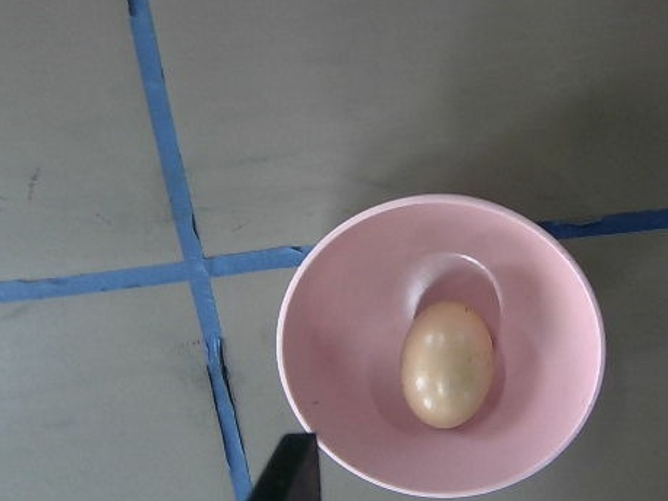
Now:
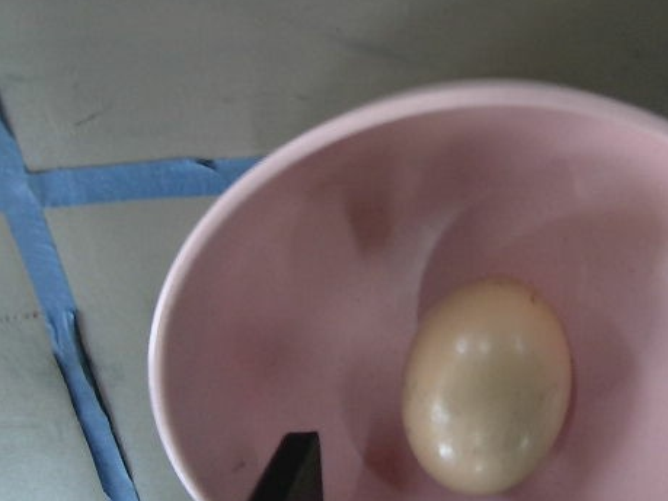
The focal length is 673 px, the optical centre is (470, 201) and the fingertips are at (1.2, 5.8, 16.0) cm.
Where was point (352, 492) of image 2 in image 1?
[374, 428]
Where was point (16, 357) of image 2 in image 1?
[185, 369]
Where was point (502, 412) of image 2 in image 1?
[452, 377]
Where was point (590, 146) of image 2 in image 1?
[493, 228]
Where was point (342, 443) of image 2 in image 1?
[368, 402]
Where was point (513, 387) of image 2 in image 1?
[458, 361]
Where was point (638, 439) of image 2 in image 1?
[537, 395]
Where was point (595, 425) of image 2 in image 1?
[516, 391]
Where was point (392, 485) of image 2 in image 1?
[396, 428]
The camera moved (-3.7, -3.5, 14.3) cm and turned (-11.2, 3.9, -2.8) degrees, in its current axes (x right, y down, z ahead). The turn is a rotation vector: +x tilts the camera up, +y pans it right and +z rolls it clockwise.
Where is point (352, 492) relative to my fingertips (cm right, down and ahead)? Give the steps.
Same point in image 1: (374, 428)
Lens distortion: small
Without the rotation = (374, 428) rotated by (11.2, -3.9, 2.8) degrees = (324, 285)
Parallax in y = 285 - 492 = -207 px
Pixels from centre = 285 - 201 = 84 px
Depth = (focal length * move down - pixels from centre * move ahead) / parallax = (673 * (-3.5) - 84 * 14.3) / (-207) = (-2355.5 - 1201.2) / (-207) = -3556.7 / (-207) = 17.2 cm
Right of the camera = (x - centre x) * depth / focal length = (352 - 470) * 17.2 / 673 = -3.0 cm
Down from the camera = (y - centre y) * depth / focal length = (492 - 201) * 17.2 / 673 = 7.4 cm
Offset = (right, down, depth) - fingertips = (-3.0, 7.4, 17.2) - (1.2, 5.8, 16.0) = (-4.2, 1.6, 1.2) cm
If I closed now, would that point be between the fingertips? maybe
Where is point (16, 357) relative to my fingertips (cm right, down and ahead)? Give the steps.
Same point in image 1: (185, 369)
Lens distortion: small
Without the rotation = (185, 369) rotated by (11.2, -3.9, 2.8) degrees = (133, 222)
Parallax in y = 222 - 357 = -135 px
Pixels from centre = 222 - 201 = 21 px
Depth = (focal length * move down - pixels from centre * move ahead) / parallax = (673 * (-3.5) - 21 * 14.3) / (-135) = (-2355.5 - 300.3) / (-135) = -2655.8 / (-135) = 19.7 cm
Right of the camera = (x - centre x) * depth / focal length = (16 - 470) * 19.7 / 673 = -13.3 cm
Down from the camera = (y - centre y) * depth / focal length = (357 - 201) * 19.7 / 673 = 4.6 cm
Offset = (right, down, depth) - fingertips = (-13.3, 4.6, 19.7) - (1.2, 5.8, 16.0) = (-14.5, -1.2, 3.7) cm
If I closed now, would that point be between the fingertips? no
